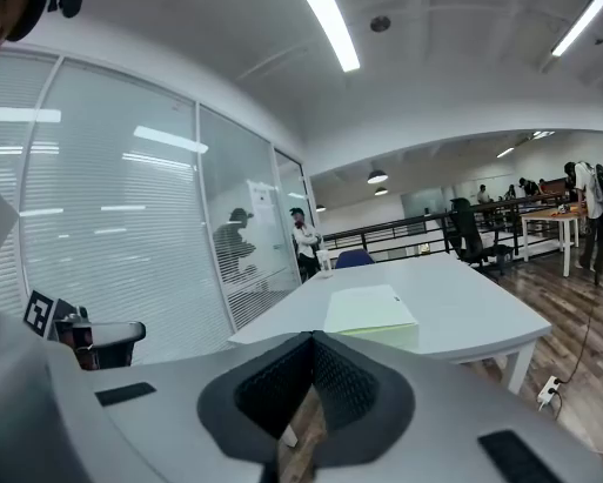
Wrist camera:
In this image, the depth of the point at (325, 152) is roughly 2.825 meters.
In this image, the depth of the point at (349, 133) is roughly 2.625 meters.
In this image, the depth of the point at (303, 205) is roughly 2.773 meters.
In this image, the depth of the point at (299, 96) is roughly 2.480 meters.
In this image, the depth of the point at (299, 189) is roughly 2.689 meters.
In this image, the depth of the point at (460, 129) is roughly 1.862 meters.
